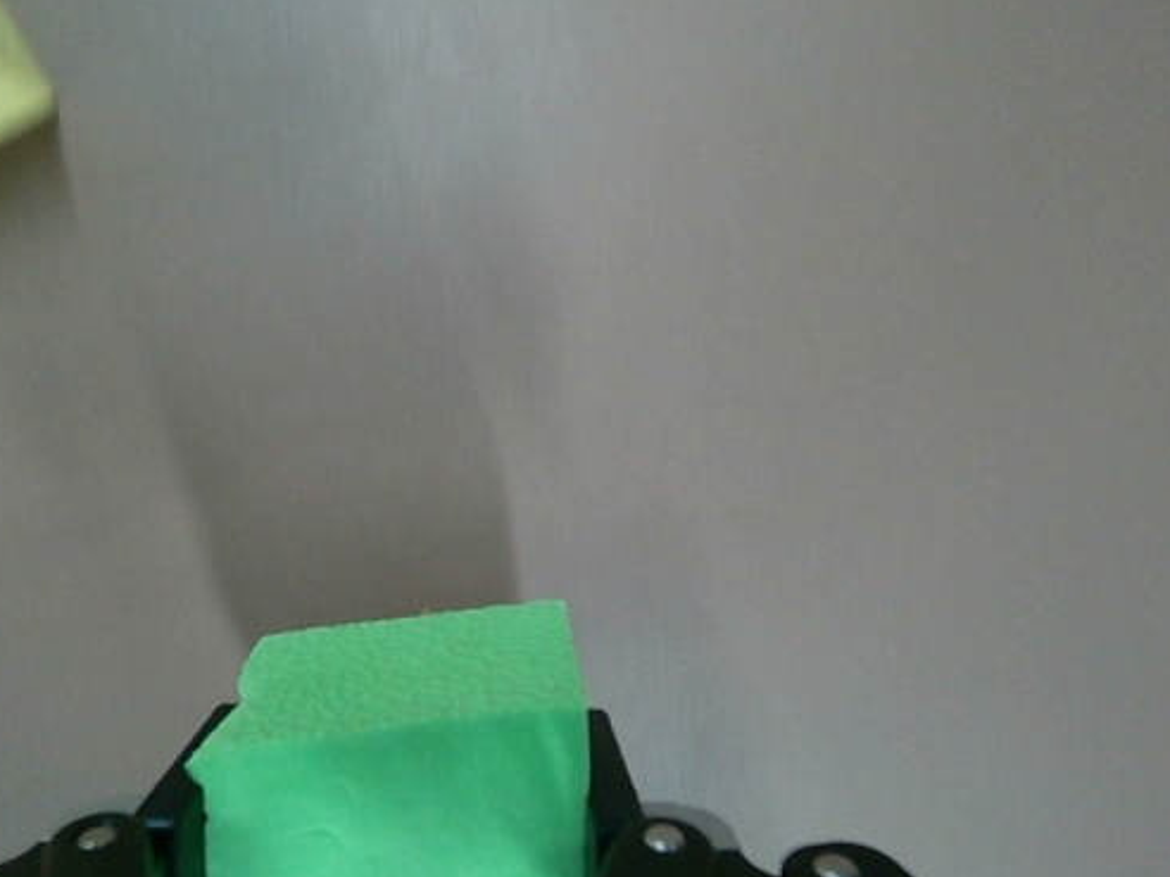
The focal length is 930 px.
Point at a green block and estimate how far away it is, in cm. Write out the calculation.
Position in the image: (393, 778)
Endpoints: (207, 832), (585, 794)
Size in pixels = sqrt((585 - 207)**2 + (832 - 794)**2) = 380 px
Real size ~ 5.2 cm
Depth = focal length * real size / size in pixels = 930 * 5.2 / 380 = 12.7 cm
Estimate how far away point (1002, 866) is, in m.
0.239
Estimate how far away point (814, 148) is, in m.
0.216
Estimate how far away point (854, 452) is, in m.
0.225
